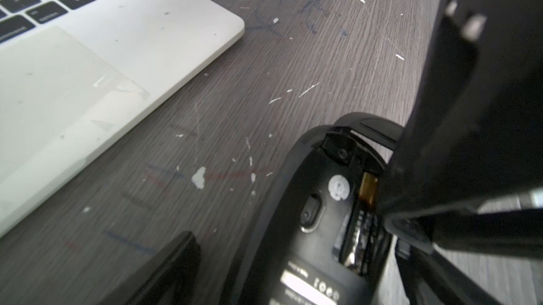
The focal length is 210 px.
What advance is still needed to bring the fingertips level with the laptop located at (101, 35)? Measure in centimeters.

8.2 cm ahead.

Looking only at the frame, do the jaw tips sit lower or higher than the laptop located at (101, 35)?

In the frame, the jaw tips appear lower than the laptop located at (101, 35).

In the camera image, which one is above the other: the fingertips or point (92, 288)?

The fingertips appear above point (92, 288) in the camera image.

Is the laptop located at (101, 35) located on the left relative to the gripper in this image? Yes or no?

Yes.

